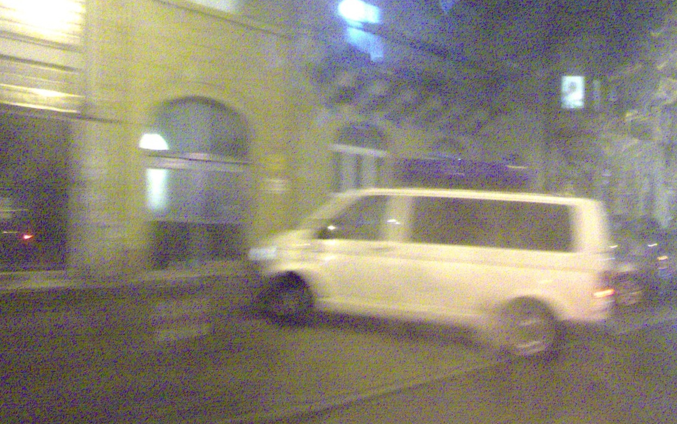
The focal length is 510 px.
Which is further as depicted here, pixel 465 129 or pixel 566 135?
pixel 566 135

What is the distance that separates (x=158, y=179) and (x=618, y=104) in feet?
68.8

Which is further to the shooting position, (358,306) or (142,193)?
(142,193)

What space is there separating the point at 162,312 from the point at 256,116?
568 cm

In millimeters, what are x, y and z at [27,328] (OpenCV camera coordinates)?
(-3685, 1335, 6113)

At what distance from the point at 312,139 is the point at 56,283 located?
243 inches

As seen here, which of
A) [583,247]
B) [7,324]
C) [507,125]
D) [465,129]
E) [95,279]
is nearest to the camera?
[583,247]

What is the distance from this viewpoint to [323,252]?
6.73 m

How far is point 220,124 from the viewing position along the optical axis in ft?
44.0

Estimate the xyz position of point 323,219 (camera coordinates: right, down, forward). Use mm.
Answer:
(-203, 96, 6757)

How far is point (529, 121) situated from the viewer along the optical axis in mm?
18213

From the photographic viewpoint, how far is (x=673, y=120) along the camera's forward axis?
26.6 m

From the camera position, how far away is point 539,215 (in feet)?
19.8

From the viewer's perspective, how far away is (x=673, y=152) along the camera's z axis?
2592 centimetres

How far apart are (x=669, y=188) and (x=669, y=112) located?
365 cm

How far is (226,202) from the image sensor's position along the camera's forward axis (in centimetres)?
1147

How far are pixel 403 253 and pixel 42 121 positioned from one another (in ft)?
23.5

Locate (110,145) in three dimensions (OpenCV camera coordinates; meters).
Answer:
(-4.27, -1.18, 9.75)

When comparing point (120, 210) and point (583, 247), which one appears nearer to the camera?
point (583, 247)

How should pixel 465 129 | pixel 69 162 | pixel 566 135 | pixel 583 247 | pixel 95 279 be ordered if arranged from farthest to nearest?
pixel 566 135 > pixel 465 129 > pixel 69 162 > pixel 95 279 > pixel 583 247

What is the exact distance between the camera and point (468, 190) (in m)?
6.34

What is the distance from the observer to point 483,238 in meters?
6.20

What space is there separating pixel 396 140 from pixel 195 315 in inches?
322
